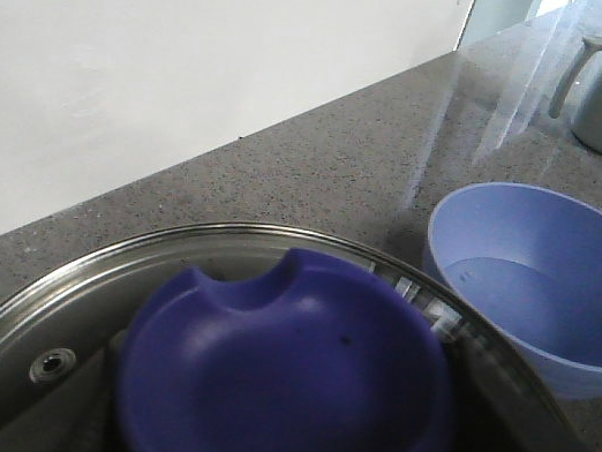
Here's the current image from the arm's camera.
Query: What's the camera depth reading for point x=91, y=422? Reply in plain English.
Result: It's 8.2 cm away.
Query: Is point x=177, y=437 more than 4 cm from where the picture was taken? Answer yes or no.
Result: Yes
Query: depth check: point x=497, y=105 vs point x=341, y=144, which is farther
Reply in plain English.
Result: Point x=497, y=105, it's more distant.
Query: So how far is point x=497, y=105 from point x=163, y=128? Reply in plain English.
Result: I'd say 37.7 cm.
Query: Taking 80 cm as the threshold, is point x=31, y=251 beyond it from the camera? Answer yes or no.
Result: No
